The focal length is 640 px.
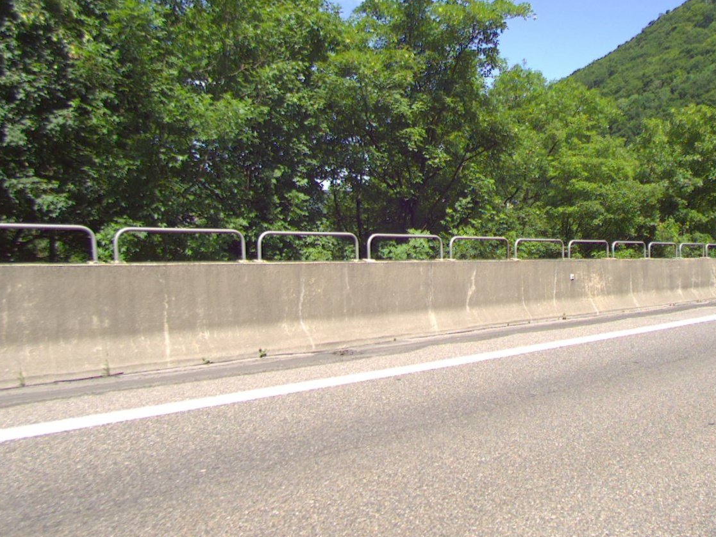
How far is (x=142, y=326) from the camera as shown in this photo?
747cm

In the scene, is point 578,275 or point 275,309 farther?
point 578,275

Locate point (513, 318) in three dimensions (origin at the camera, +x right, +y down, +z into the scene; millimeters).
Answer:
(2879, 887, 11692)

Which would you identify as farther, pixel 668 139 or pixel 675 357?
pixel 668 139

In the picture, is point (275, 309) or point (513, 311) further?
point (513, 311)

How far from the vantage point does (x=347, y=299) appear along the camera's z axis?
940 centimetres

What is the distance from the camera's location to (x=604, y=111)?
89.2ft

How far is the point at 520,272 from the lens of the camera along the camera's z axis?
12094 millimetres

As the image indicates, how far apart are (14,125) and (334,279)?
20.6ft

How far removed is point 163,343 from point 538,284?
25.0ft

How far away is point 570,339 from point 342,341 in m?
3.65

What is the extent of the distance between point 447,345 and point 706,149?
27031mm

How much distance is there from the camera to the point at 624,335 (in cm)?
1040

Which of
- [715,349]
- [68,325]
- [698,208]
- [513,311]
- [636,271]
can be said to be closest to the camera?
[68,325]

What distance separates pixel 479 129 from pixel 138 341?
46.9ft

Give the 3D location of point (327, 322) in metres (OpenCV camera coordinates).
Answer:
(-0.43, 0.73, 9.13)

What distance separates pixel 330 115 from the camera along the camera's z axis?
65.5 ft

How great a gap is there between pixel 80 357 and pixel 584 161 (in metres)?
22.5

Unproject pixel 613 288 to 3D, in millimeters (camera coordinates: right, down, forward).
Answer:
(5795, 420, 14305)

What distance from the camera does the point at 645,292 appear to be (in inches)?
599

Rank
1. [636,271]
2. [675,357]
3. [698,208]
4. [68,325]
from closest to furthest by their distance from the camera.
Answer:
[68,325] → [675,357] → [636,271] → [698,208]

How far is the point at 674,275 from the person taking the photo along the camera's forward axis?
16.4 metres

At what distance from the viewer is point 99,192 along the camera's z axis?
39.1ft
